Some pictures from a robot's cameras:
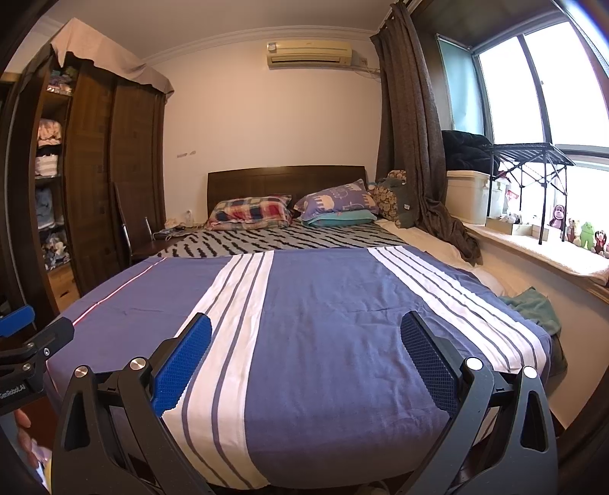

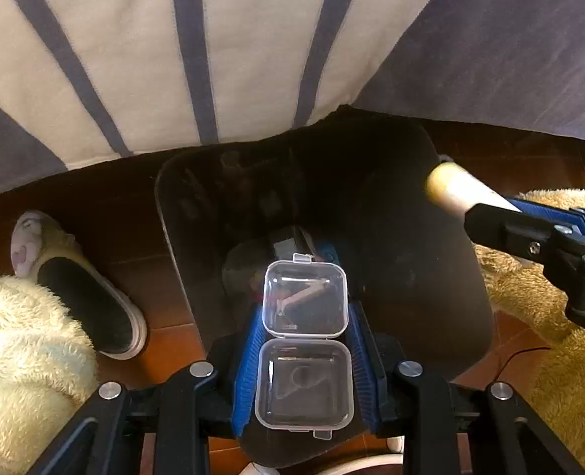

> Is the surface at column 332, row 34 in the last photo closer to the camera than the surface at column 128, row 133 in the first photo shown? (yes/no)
Yes
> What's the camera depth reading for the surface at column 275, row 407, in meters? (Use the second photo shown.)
0.10 metres
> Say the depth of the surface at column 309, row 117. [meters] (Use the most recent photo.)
0.17 metres
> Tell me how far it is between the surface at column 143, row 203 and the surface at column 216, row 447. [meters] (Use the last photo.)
0.34 metres
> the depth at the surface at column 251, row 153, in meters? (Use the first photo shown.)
2.04 metres
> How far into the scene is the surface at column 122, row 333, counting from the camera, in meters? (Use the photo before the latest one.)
0.44 metres
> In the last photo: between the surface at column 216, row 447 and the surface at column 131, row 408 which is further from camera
The surface at column 216, row 447
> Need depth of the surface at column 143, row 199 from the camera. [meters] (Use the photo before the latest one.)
1.78 metres
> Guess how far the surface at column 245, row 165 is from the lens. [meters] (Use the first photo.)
2.07 metres
